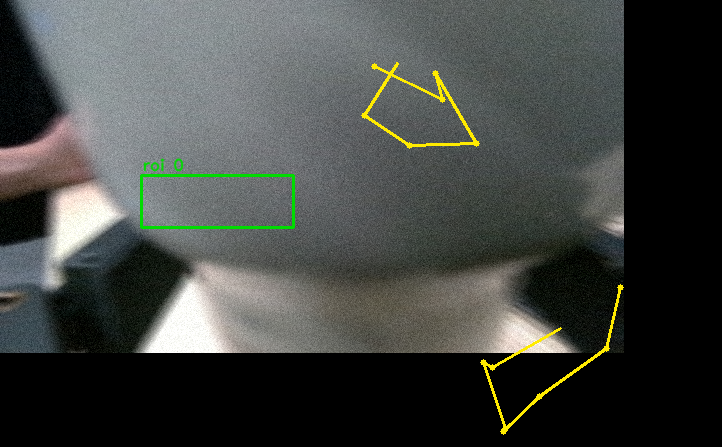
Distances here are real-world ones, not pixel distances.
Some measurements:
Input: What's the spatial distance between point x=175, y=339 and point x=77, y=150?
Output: Around 26.3 cm.
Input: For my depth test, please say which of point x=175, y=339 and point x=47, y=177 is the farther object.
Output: Point x=47, y=177.
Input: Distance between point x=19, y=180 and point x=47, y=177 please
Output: Around 2.2 cm.
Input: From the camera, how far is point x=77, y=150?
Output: Around 34.4 cm.
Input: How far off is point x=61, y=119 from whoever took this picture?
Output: Around 33.8 cm.
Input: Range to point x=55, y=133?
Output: Around 33.1 cm.
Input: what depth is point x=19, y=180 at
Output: Around 32.5 cm.
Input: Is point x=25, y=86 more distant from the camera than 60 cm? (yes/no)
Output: No.
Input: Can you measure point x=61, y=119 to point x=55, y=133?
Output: Around 1.6 cm.
